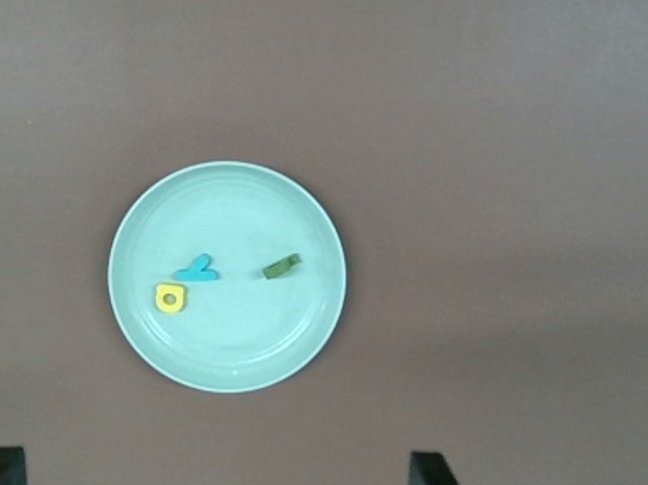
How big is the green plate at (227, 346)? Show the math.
Physical size ≈ 20.1 cm
Opposite edges: (108, 276), (346, 276)
Size in the image = 346 − 108 = 238 px
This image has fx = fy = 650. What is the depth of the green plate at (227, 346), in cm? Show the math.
Distance from the camera = focal length × physical size / size in the image = 650 × 20.1 / 238 = 54.9 cm
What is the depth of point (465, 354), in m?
0.579
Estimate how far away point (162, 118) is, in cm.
54.8
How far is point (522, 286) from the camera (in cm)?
57.0
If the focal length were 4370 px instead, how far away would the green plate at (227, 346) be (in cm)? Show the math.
Distance from the camera = focal length × physical size / size in the image = 4370 × 20.1 / 238 = 369.1 cm
